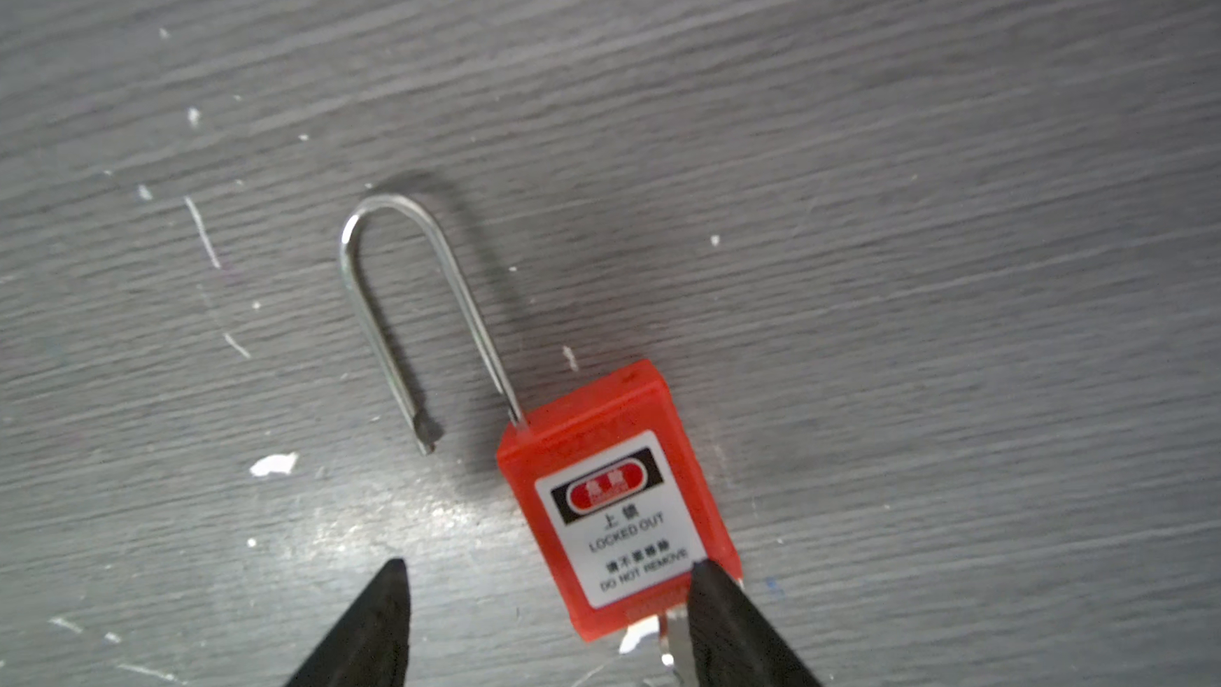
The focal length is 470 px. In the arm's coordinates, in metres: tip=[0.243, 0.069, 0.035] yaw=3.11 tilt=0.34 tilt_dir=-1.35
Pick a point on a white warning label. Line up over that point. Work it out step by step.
White warning label: at (613, 503)
Spot straight below the gripper: (550, 558)
Gap right in the picture ≈ 0.014 m
Gap up in the picture ≈ 0.012 m
Picture right, in the arm's axes = (cos(yaw), sin(yaw)) = (cos(3.11), sin(3.11)) = (-1.000, 0.032)
Picture up, in the arm's axes = (-sin(yaw), cos(yaw)) = (-0.032, -1.000)
Move = gap right × picture right + gap up × picture up = 0.014 × (-1.000, 0.032) + 0.012 × (-0.032, -1.000) = (-0.014, -0.012) m
Goal = tip + move = (0.243, 0.069) + (-0.014, -0.012) = (0.229, 0.057) m
Length of the move = √((-0.014)² + (-0.012)²) = 0.018 m
Lined up to begin with (within 0.02 m)? 0.018 < 0.02, so yes
